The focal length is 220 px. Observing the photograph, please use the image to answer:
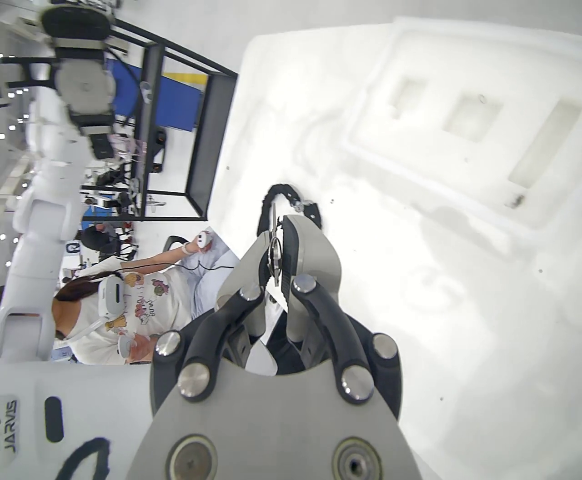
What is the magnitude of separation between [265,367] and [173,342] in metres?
0.572

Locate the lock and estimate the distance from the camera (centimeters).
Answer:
(298, 207), 45.6 centimeters

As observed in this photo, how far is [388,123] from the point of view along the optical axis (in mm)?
315

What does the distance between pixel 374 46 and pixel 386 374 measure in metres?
0.476

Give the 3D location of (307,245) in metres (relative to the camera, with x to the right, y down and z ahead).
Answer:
(0.011, 0.007, 0.106)

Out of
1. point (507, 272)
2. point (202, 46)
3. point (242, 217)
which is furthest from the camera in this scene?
point (202, 46)

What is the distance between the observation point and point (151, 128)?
0.916 m

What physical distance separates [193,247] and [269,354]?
0.563 m

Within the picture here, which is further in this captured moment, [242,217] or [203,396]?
[242,217]

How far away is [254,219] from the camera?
1.998 feet

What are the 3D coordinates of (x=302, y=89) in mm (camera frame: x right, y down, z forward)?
(38, -315, 467)

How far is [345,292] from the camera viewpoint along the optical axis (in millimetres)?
418

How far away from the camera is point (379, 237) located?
36.7cm

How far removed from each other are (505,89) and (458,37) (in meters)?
0.092

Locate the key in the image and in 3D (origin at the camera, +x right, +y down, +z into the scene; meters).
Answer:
(275, 255), at (-0.005, 0.012, 0.115)

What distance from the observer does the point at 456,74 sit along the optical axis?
0.829 feet

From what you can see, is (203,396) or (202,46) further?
(202,46)

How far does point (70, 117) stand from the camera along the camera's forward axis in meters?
0.225

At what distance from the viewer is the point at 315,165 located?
45.6 centimetres
